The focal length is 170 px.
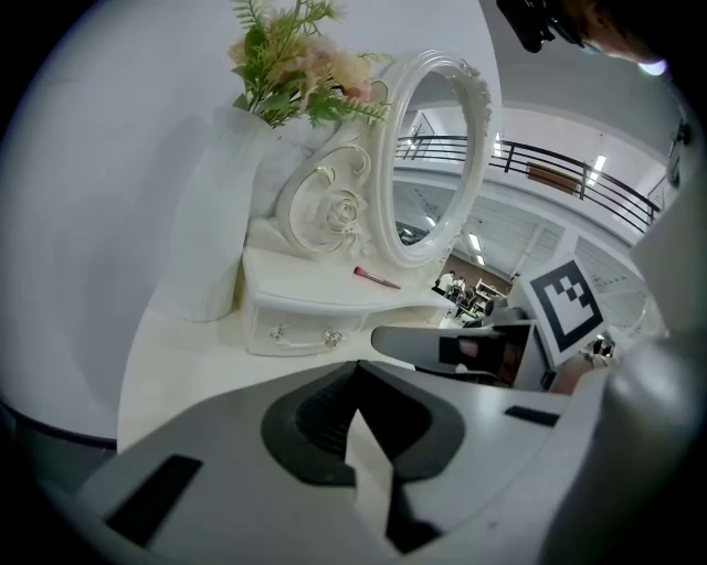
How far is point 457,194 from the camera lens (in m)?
0.561

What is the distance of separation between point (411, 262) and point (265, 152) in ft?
1.390

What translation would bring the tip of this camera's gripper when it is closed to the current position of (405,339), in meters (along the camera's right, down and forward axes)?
(0.035, -0.007, 0.021)

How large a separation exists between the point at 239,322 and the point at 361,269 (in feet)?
0.783

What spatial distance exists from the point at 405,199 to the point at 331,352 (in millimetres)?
4085

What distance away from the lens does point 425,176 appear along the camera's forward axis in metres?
2.827

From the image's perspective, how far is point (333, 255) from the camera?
30.4 centimetres

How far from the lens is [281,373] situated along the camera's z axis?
0.163m

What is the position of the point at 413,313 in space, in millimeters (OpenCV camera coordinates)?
(212, 111, 568)

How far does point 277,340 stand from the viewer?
16.6cm

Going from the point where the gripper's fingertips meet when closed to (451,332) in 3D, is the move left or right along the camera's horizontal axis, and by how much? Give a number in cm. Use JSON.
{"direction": "right", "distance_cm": 6.3}

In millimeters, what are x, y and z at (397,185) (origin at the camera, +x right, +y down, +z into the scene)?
(974, -2211, 3402)

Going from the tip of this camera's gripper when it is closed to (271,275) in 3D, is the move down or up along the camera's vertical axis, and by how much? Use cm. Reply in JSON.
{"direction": "up", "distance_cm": 6.2}

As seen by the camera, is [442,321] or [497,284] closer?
[442,321]

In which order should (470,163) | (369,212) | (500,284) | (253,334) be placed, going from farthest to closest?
(500,284) > (470,163) > (369,212) > (253,334)

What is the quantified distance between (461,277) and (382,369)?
468.9 cm

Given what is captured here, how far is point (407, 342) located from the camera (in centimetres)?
12.9

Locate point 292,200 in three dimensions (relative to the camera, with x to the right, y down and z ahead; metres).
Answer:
(-0.085, -0.113, 0.206)

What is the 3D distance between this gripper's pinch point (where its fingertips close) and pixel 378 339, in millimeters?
40

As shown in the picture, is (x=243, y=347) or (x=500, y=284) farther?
(x=500, y=284)

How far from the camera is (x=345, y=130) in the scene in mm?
201

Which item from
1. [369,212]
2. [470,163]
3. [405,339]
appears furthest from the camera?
[470,163]

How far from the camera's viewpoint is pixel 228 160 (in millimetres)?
117

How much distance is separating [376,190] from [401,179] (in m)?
3.773

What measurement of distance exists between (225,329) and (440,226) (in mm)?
694

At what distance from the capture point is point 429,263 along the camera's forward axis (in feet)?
1.856

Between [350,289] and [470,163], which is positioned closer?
[350,289]
